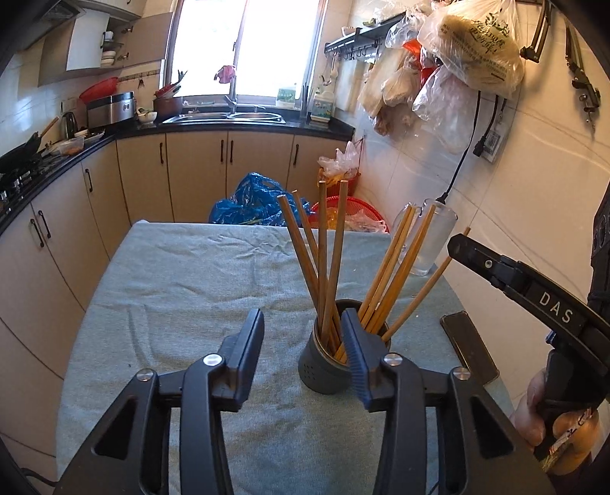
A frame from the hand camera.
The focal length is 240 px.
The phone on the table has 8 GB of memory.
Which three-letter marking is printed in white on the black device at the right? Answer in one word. DAS
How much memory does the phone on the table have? The phone on the table has 8 GB of memory.
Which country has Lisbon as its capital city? Lisbon is the capital city of Portugal.
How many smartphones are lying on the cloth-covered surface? There is one smartphone lying on the cloth.
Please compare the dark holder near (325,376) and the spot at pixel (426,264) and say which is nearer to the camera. the dark holder near (325,376)
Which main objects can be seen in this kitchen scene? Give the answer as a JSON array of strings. ["chopsticks", "dark cup", "table", "cloth", "phone", "clear glass", "gripper", "hand", "blue plastic bag", "red basin", "cabinets", "sink", "faucet", "window", "hanging plastic bags"]
